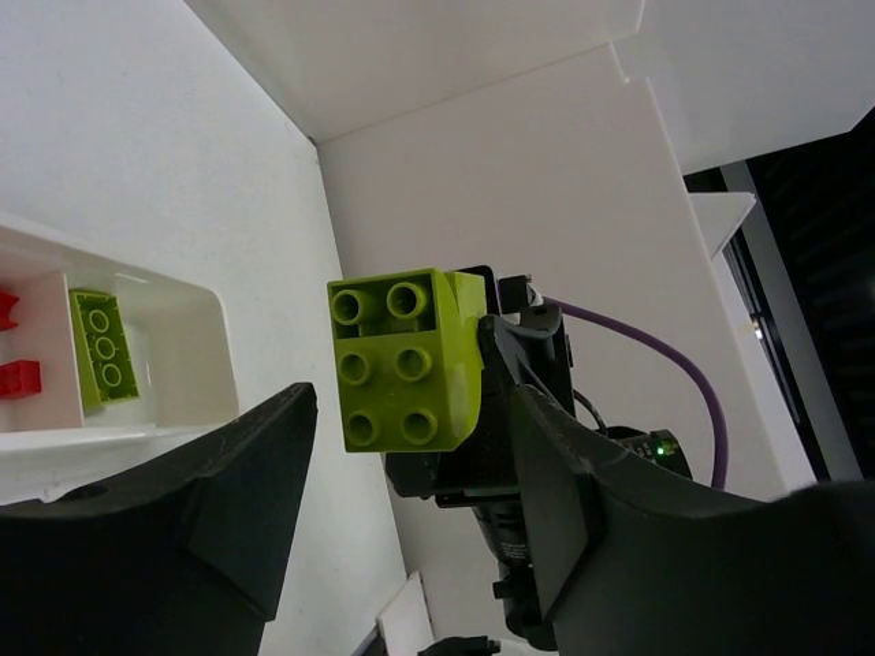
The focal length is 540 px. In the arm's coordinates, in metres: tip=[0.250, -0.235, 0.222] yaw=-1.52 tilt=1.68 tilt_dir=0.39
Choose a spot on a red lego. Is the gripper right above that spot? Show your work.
Red lego: pixel (25, 376)
Where the gripper would land: left of the image
Gap right in the image ≈ -0.013 m, after correcting for the viewing angle (in raw pixels, the point is right of the landing spot)
Gap up in the image ≈ 0.087 m
Image right, in the arm's axes = (cos(yaw), sin(yaw)) = (cos(-1.52), sin(-1.52)) = (0.051, -0.999)
Image up, in the arm's axes = (-sin(yaw), cos(yaw)) = (0.999, 0.051)
Move = gap right × image right + gap up × image up = -0.013 × (0.051, -0.999) + 0.087 × (0.999, 0.051) = (0.086, 0.017) m
Goal = tip + move = (0.250, -0.235) + (0.086, 0.017) = (0.336, -0.218) m
Length of the move = √(0.086² + 0.017²) = 0.088 m
Lined up (within 0.02 m)? 0.088 ≥ 0.02, so no
